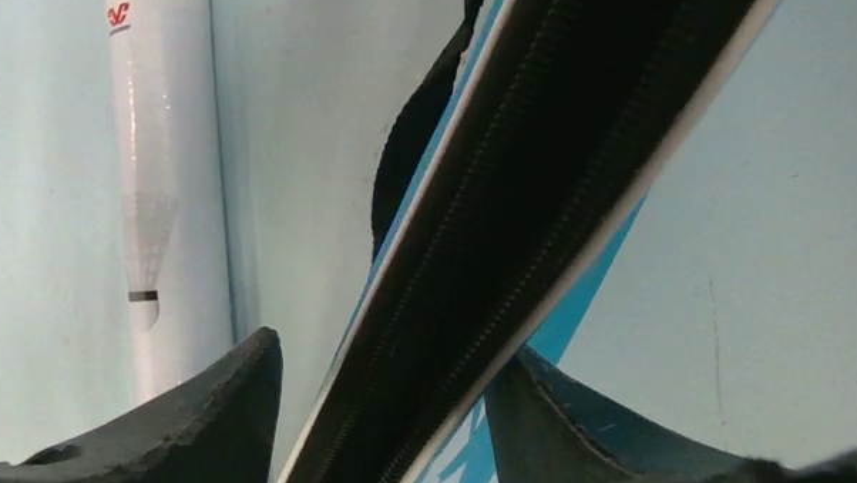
In a top-bottom mirrored copy of this photo, which side shows the long white tube, left or right? Return JSON. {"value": "left"}
Hand placement for shoving the long white tube toward the gripper: left or right side of it, from the camera's view? Return JSON. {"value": "left"}
Which way should a virtual pan shift the view, right or left, so that the bag located at (571, 111) drifts toward the edge? Return JSON. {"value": "left"}
